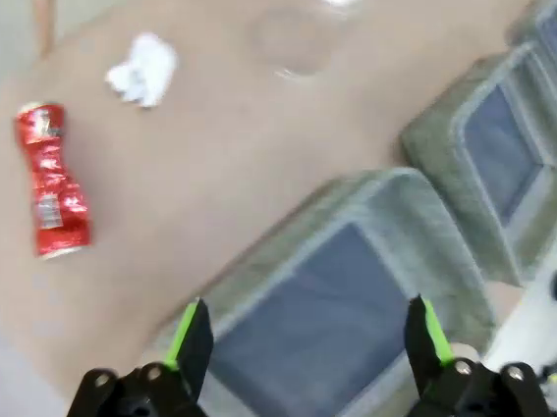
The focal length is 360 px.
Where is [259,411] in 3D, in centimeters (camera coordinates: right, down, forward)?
(-1.9, 19.8, 30.9)

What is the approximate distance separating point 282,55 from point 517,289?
45.2cm

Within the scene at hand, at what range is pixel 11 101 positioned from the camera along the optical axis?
261 millimetres

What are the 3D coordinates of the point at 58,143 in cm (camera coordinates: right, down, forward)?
(-17.1, -5.1, 23.7)

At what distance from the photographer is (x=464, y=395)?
0.254 feet

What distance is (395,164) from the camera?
0.37m

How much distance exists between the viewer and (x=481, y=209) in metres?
0.31

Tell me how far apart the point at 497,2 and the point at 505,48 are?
107 mm

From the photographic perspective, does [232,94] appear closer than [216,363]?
No

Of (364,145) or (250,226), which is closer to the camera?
(250,226)

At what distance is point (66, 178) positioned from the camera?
0.24m

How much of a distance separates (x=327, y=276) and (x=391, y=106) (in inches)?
8.00

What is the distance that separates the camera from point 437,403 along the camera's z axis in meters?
0.08

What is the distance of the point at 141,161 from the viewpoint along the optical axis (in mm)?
299

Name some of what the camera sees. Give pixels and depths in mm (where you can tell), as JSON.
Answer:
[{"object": "red can", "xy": [53, 182], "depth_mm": 239}, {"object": "basket", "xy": [294, 235]}]

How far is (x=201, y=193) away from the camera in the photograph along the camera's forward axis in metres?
0.31

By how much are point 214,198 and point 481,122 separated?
363 millimetres

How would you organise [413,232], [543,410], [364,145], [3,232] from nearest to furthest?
[543,410], [3,232], [413,232], [364,145]
